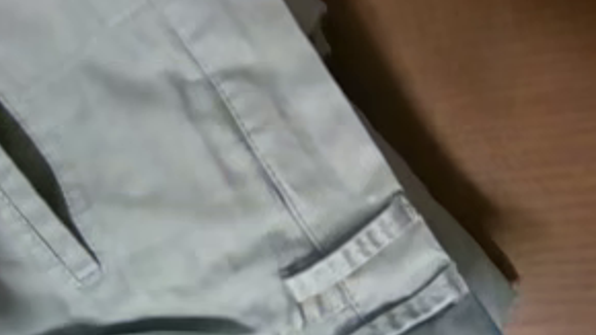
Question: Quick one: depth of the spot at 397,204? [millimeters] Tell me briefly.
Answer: About 216 mm.

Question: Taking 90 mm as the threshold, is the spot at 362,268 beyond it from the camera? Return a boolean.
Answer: True

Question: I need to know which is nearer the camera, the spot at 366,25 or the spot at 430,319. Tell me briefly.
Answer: The spot at 430,319.

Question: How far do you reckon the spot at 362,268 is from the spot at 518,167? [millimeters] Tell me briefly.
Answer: About 77 mm, straight-line.

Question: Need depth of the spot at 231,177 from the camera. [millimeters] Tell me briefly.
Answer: Estimated at 227 mm.

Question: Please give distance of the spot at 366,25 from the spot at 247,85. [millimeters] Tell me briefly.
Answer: roughly 65 mm

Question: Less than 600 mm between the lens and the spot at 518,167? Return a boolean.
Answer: True

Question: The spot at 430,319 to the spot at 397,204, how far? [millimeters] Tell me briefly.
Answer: Looks like 39 mm.

